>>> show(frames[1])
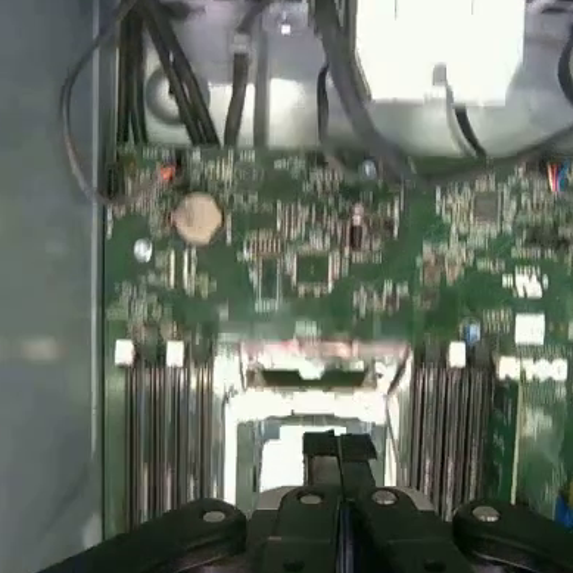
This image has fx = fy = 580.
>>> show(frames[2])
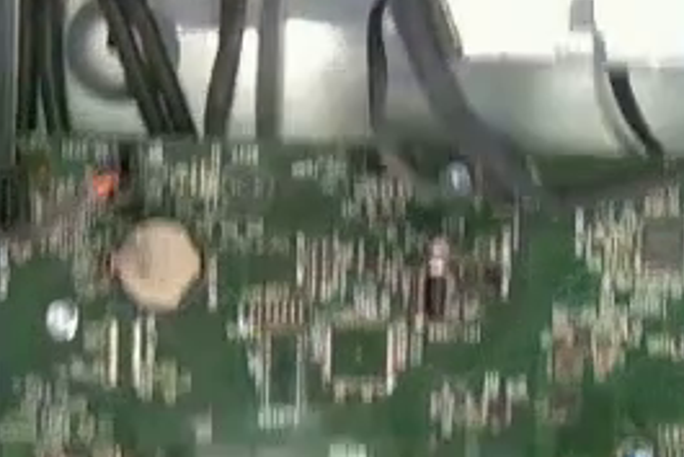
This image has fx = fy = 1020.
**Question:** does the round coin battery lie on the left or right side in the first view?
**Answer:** left

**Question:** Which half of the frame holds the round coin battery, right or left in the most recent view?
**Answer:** left

